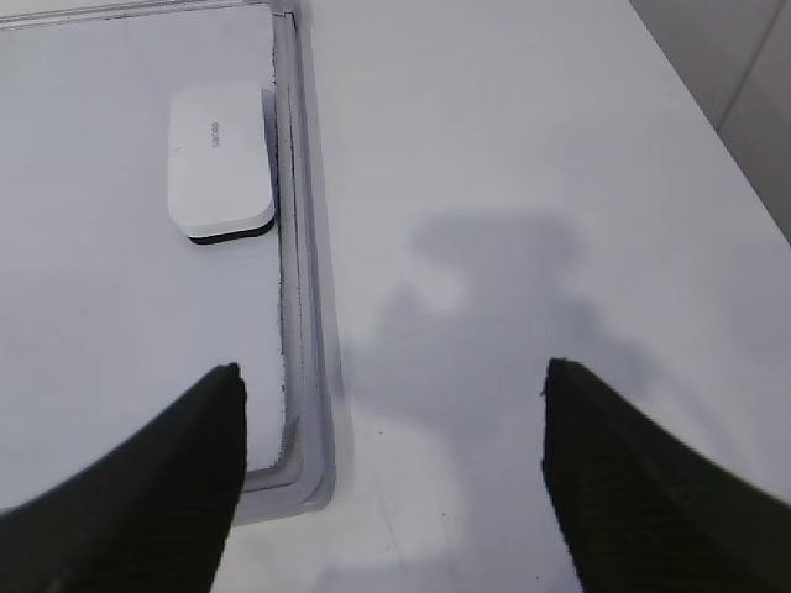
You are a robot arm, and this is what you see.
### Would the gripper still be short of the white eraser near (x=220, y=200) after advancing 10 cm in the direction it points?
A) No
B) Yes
B) Yes

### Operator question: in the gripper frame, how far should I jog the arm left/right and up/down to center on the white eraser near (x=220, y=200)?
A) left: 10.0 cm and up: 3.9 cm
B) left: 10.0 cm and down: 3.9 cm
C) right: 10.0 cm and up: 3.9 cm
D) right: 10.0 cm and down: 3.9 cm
B) left: 10.0 cm and down: 3.9 cm

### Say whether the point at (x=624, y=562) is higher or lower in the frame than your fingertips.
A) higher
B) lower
B) lower

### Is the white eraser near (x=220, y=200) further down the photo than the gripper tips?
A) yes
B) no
B) no

